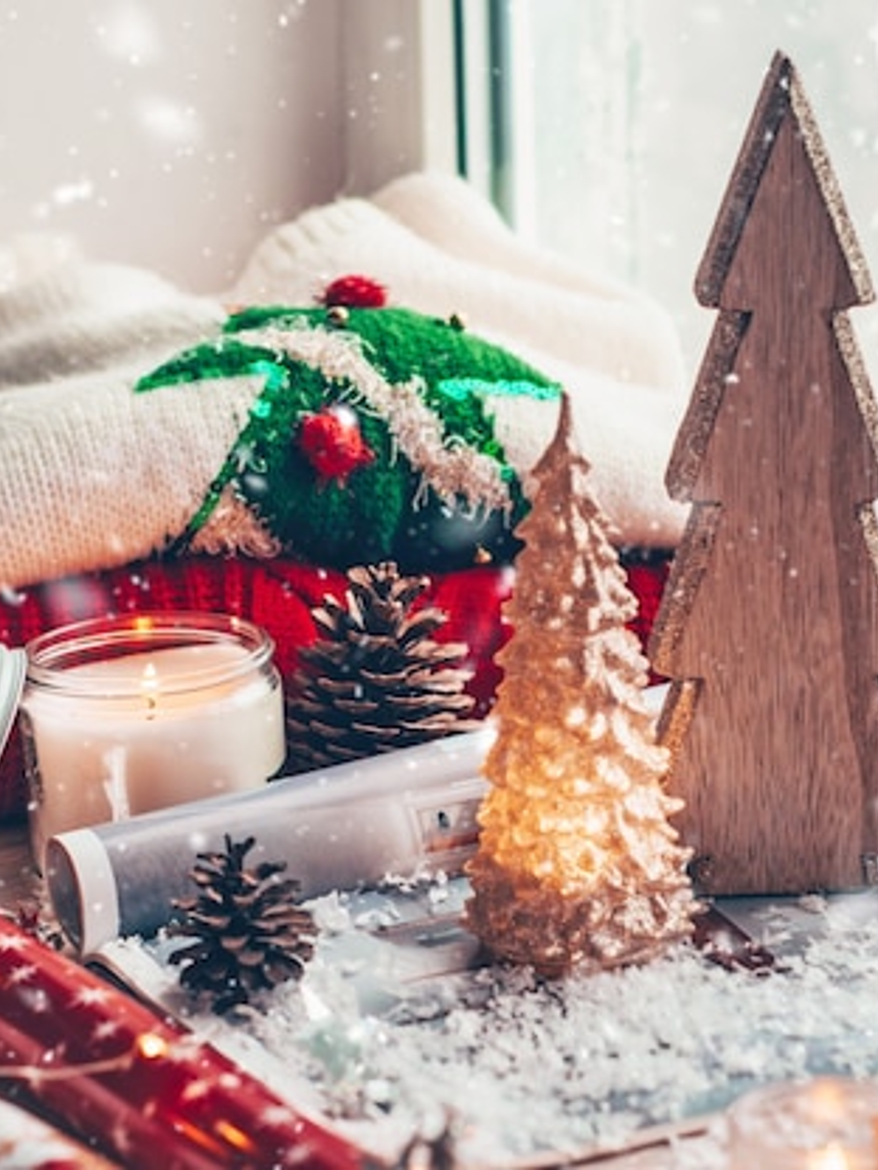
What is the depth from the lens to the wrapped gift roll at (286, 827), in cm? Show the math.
Edge pixels: (50, 902), (483, 795)
Actual span across the view ≈ 19.9 cm
Span in the image = √((483 − 50)² + (902 − 795)²) = 446 px
Focal length ≈ 1850 px
Depth = focal length × actual span ÷ span in the image = 1850 × 19.9 ÷ 446 = 82.5 cm
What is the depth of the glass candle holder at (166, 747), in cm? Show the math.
Edge pixels: (23, 734), (285, 734)
Actual span across the view ≈ 12.3 cm
Span in the image = 285 − 23 = 262 px
Depth = focal length × actual span ÷ span in the image = 1850 × 12.3 ÷ 262 = 86.9 cm
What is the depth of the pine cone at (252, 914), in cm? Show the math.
Edge pixels: (226, 835), (226, 1014)
Actual span across the view ≈ 7.1 cm
Span in the image = 1014 − 835 = 179 px
Depth = focal length × actual span ÷ span in the image = 1850 × 7.1 ÷ 179 = 73.4 cm
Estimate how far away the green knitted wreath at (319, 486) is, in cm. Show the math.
Edge pixels: (134, 388), (556, 401)
Actual span across the view ≈ 23.2 cm
Span in the image = √((556 − 134)² + (401 − 388)²) = 422 px
Depth = focal length × actual span ÷ span in the image = 1850 × 23.2 ÷ 422 = 101.7 cm
